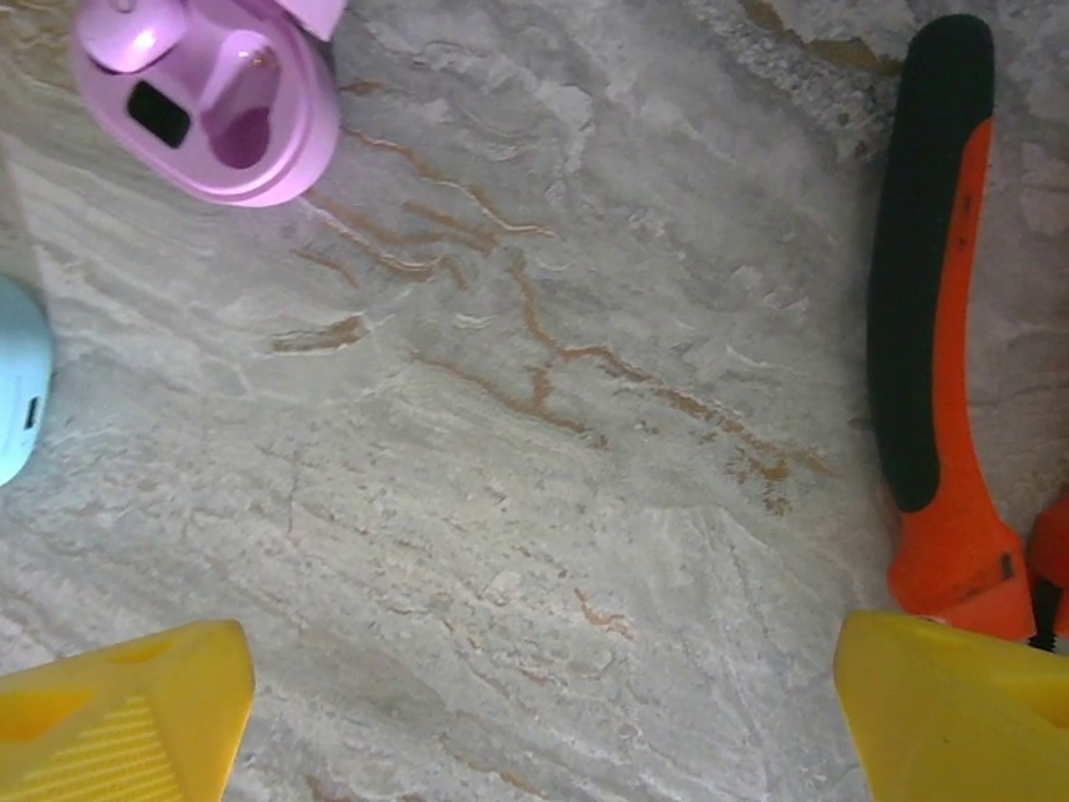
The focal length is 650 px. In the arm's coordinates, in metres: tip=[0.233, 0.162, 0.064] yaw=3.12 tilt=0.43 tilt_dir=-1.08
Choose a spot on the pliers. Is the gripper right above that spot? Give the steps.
Pliers: pixel (962, 572)
Where the gripper would land: (592, 547)
Offset right in the image ≈ 0.066 m
Offset up in the image ≈ 0.003 m
Image right, in the arm's axes = (cos(yaw), sin(yaw)) = (cos(3.12), sin(3.12)) = (-1.000, 0.022)
Image up, in the arm's axes = (-sin(yaw), cos(yaw)) = (-0.022, -1.000)
Move = offset right × image right + offset up × image up = 0.066 × (-1.000, 0.022) + 0.003 × (-0.022, -1.000) = (-0.066, -0.002) m
Goal = tip + move = (0.233, 0.162) + (-0.066, -0.002) = (0.167, 0.160) m
Length of the move = √((-0.066)² + (-0.002)²) = 0.066 m
Lined up (within 0.02 m)? 0.066 ≥ 0.02, so no
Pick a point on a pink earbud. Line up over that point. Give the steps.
Pink earbud: pixel (124, 34)
Where the gripper would land: (592, 547)
Offset right in the image ≈ -0.085 m
Offset up in the image ≈ 0.104 m
Image right, in the arm's axes = (cos(yaw), sin(yaw)) = (cos(3.12), sin(3.12)) = (-1.000, 0.022)
Image up, in the arm's axes = (-sin(yaw), cos(yaw)) = (-0.022, -1.000)
Move = offset right × image right + offset up × image up = -0.085 × (-1.000, 0.022) + 0.104 × (-0.022, -1.000) = (0.083, -0.106) m
Goal = tip + move = (0.233, 0.162) + (0.083, -0.106) = (0.316, 0.056) m
Length of the move = √(0.083² + (-0.106)²) = 0.135 m
Lined up before the move (within 0.02 m)? 0.135 ≥ 0.02, so no
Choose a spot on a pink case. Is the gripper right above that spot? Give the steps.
Pink case: pixel (236, 117)
Where the gripper would land: (592, 547)
Offset right in the image ≈ -0.067 m
Offset up in the image ≈ 0.090 m
Image right, in the arm's axes = (cos(yaw), sin(yaw)) = (cos(3.12), sin(3.12)) = (-1.000, 0.022)
Image up, in the arm's axes = (-sin(yaw), cos(yaw)) = (-0.022, -1.000)
Move = offset right × image right + offset up × image up = -0.067 × (-1.000, 0.022) + 0.090 × (-0.022, -1.000) = (0.065, -0.091) m
Goal = tip + move = (0.233, 0.162) + (0.065, -0.091) = (0.298, 0.071) m
Length of the move = √(0.065² + (-0.091)²) = 0.112 m
Lined up (within 0.02 m)? 0.112 ≥ 0.02, so no
